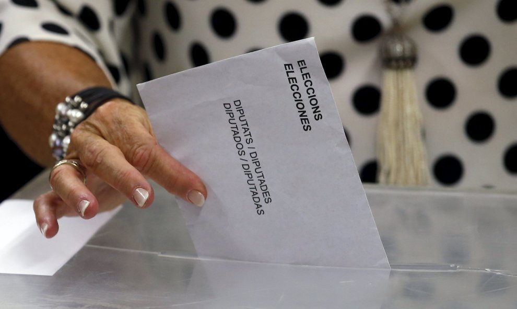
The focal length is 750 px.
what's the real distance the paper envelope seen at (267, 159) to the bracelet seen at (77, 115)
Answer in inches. about 6 in
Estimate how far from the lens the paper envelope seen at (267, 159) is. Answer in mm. about 428 mm
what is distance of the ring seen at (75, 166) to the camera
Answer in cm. about 49 cm
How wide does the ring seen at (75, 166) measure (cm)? about 2 cm
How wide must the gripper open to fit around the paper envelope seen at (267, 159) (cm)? about 11 cm
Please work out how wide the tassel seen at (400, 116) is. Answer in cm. about 3 cm
